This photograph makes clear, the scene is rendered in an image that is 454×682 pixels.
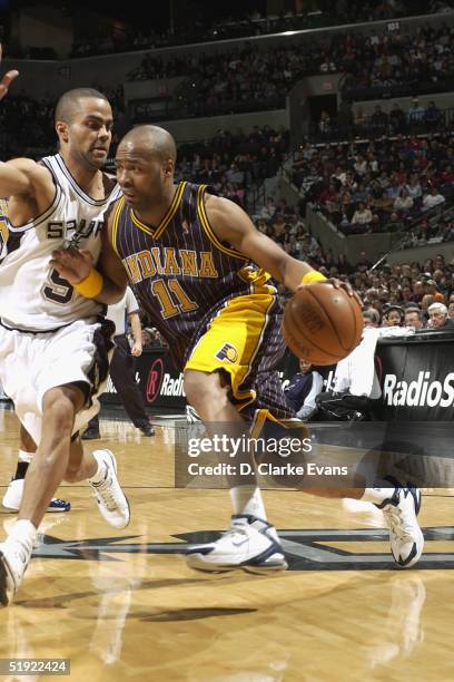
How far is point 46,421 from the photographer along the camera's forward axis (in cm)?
304

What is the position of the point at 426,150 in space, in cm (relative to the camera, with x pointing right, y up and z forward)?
(428, 406, 1908)

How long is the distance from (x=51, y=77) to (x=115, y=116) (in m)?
3.18

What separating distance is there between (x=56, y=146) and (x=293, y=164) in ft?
26.4

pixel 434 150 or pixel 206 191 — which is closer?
pixel 206 191

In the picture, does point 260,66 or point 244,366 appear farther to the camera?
point 260,66

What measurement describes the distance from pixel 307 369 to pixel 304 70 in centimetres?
1588

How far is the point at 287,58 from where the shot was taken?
24094 mm

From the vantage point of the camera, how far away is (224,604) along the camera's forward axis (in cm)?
288

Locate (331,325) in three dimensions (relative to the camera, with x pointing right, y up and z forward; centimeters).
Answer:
(35, 5, 297)

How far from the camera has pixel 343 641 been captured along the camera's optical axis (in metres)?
2.40

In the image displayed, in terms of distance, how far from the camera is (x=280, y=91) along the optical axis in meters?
23.6

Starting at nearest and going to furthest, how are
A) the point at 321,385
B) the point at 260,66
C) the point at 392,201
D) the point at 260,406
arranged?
1. the point at 260,406
2. the point at 321,385
3. the point at 392,201
4. the point at 260,66

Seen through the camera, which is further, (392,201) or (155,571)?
(392,201)

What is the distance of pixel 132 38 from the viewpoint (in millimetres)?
27344

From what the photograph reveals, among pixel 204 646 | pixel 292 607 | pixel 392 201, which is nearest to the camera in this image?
pixel 204 646

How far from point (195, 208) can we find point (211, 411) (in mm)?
764

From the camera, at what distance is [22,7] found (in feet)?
92.2

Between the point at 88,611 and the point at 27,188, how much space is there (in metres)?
1.53

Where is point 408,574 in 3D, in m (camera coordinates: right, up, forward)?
(0.66, -0.84, 3.22)

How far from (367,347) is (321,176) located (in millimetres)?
12232

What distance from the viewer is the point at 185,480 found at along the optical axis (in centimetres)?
605

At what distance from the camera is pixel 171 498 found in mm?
5230
